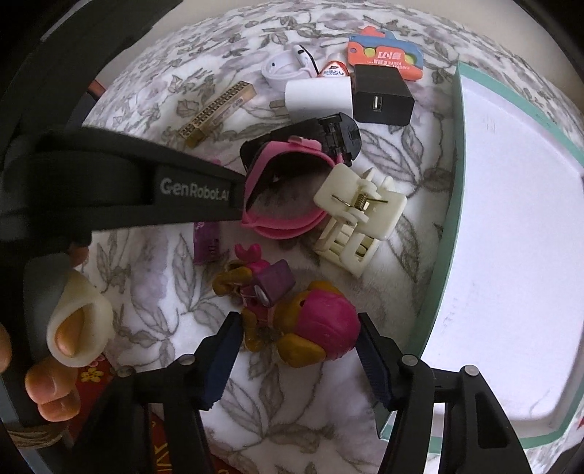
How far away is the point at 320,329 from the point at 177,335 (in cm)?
11.5

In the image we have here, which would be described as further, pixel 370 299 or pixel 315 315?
pixel 370 299

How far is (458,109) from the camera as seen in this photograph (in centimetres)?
10.7

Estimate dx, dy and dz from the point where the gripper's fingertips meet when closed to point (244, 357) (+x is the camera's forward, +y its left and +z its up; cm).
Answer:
(0.2, 3.4, -2.8)

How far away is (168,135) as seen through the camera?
0.618 ft

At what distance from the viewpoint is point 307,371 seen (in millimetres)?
122

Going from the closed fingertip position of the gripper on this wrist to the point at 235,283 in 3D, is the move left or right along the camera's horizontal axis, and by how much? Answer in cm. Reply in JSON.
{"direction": "left", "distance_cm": 3.1}

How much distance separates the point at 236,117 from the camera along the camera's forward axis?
170 mm

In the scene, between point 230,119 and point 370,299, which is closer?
point 370,299

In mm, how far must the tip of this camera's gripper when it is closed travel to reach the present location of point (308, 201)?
73

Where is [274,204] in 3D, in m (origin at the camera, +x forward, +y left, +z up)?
(0.145, 0.014, 0.035)

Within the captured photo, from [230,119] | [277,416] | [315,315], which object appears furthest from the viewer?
[230,119]

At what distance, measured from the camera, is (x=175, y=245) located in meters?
0.158

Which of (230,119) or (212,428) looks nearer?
(212,428)

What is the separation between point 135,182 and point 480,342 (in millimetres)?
175

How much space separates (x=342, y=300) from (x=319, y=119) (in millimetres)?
103

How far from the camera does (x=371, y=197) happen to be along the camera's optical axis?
0.295ft

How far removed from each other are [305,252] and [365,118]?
10.9cm

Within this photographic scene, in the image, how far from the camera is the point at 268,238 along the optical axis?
0.142 metres

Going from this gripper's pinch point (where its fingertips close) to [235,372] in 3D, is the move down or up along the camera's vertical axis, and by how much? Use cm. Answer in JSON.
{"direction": "down", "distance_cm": 4.0}

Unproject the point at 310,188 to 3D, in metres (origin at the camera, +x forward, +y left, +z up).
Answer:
(0.142, -0.009, 0.044)

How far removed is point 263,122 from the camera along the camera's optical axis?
0.531 feet

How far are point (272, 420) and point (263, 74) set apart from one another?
0.909 ft

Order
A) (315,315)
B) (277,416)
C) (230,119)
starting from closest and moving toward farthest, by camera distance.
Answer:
(315,315) → (277,416) → (230,119)

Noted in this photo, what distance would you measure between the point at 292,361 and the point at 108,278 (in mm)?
213

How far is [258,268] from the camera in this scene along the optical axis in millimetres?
109

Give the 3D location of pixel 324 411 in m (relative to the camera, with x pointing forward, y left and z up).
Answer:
(0.114, -0.017, -0.095)
